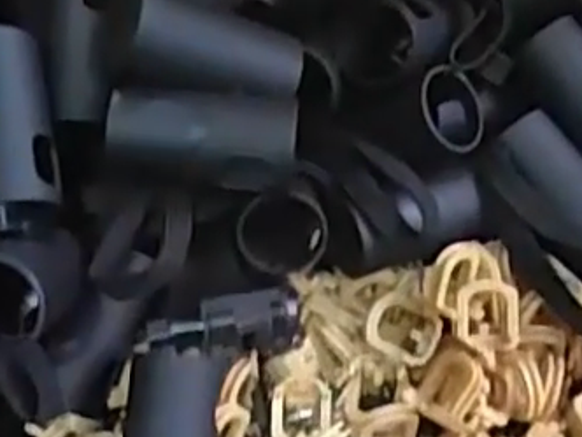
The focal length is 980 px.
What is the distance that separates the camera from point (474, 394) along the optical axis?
0.327 m

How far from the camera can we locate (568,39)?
36.5 cm

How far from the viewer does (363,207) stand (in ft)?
1.117

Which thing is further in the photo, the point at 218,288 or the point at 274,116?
the point at 218,288

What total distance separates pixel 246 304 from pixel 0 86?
110 mm

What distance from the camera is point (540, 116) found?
35.9cm

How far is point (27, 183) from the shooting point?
1.017ft

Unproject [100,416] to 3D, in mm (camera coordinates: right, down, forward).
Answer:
(-68, 71, 349)

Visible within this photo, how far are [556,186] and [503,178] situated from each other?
19 mm

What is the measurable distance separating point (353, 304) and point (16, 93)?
5.58 inches

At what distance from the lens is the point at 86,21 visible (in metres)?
0.332

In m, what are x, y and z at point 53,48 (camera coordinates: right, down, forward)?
(-0.082, -0.059, 0.335)

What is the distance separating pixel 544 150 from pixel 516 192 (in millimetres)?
19

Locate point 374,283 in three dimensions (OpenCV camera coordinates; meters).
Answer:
(0.031, 0.024, 0.370)

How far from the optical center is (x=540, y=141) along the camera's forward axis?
35.7cm

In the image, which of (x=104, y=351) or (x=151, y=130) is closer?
(x=151, y=130)

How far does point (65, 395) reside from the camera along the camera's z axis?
13.30 inches

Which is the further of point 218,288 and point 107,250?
point 218,288

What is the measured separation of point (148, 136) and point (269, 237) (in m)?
0.070

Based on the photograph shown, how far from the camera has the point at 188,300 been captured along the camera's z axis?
1.164ft

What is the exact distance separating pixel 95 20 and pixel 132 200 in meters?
0.063
